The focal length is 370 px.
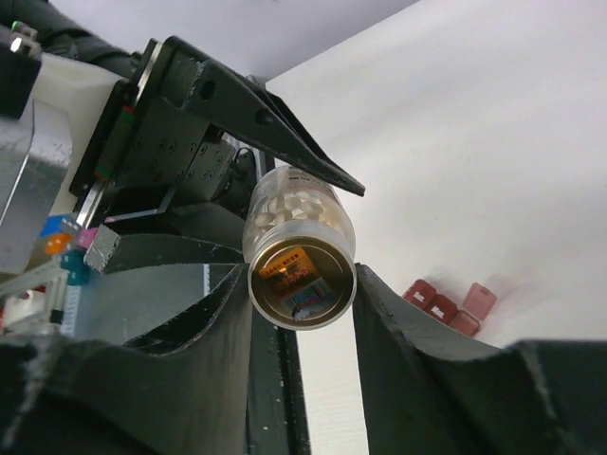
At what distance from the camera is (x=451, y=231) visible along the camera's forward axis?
470 millimetres

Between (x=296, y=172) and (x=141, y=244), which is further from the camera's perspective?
(x=296, y=172)

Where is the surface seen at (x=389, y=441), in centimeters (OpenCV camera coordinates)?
(0.9, 2.5, 4.3)

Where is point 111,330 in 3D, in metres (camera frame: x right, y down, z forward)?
(-0.366, 0.187, 0.685)

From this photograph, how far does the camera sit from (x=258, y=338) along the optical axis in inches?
2.99

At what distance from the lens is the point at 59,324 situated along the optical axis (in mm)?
763

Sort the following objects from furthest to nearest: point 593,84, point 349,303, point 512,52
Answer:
point 512,52 → point 593,84 → point 349,303

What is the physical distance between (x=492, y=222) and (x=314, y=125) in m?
0.342

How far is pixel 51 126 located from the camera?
0.317 feet

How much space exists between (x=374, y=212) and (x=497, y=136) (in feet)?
0.626

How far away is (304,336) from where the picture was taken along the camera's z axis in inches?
20.05

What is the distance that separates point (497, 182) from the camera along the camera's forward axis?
1.533 ft

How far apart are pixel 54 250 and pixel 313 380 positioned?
0.639m

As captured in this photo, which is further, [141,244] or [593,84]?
[593,84]

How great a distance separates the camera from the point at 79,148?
133 millimetres

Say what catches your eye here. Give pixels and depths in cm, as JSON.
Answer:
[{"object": "gold-lined cap", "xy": [302, 275], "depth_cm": 13.0}, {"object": "containers", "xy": [445, 305], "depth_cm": 42.0}]

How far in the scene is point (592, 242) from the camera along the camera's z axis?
1.297ft

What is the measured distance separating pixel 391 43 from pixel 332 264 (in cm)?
63.2
